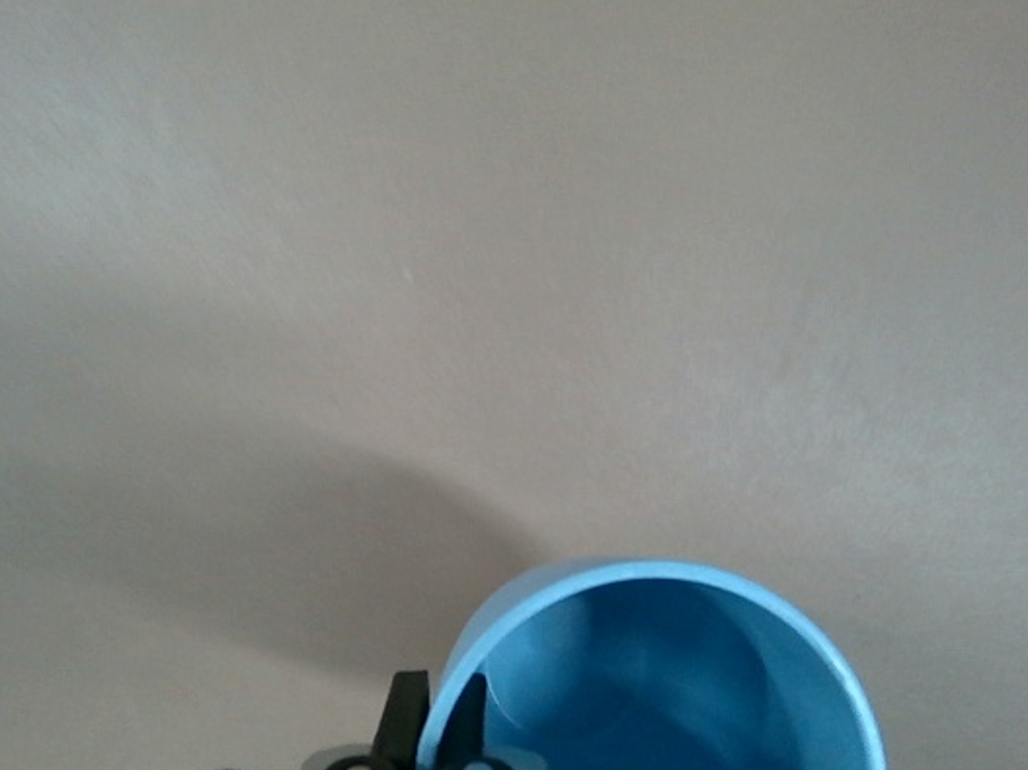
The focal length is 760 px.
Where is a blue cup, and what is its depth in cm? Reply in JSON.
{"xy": [675, 677], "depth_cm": 19.9}
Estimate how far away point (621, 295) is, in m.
0.26
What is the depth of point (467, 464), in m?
0.26
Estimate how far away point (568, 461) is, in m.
0.26
